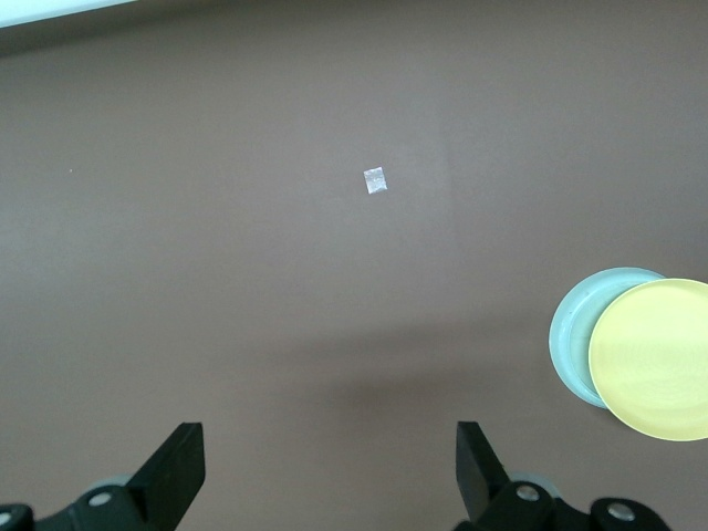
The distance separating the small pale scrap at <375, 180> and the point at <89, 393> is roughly 19.8 inches.
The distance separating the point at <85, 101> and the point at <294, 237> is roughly 13.3 inches.
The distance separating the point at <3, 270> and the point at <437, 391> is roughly 24.7 inches.
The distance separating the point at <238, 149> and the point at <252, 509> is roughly 19.5 inches.
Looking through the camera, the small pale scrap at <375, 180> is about 21.4 inches away.
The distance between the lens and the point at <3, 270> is 23.7 inches.
